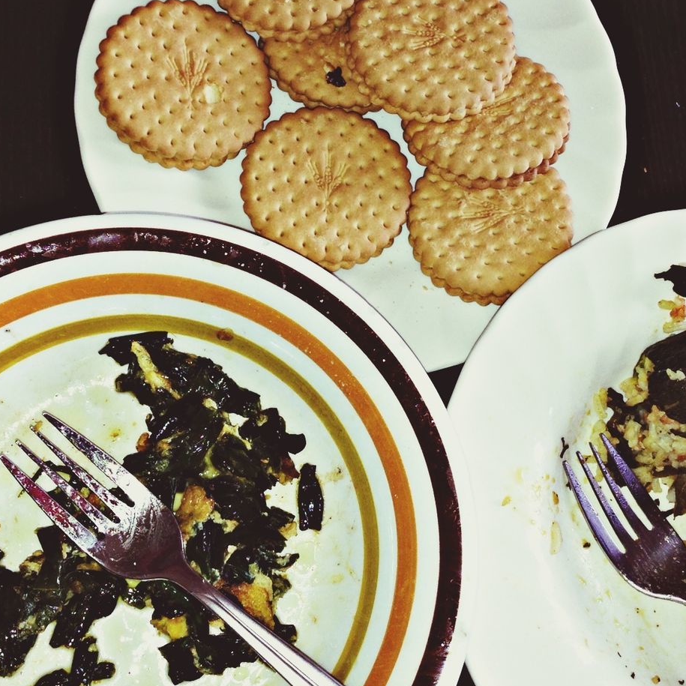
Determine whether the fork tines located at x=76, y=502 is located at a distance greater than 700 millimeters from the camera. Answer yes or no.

No.

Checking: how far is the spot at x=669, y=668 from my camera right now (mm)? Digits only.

440

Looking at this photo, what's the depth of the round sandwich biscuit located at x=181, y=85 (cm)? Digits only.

42.8

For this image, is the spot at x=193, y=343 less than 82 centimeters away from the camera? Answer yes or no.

Yes.

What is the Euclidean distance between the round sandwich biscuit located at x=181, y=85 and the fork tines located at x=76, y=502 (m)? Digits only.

0.149

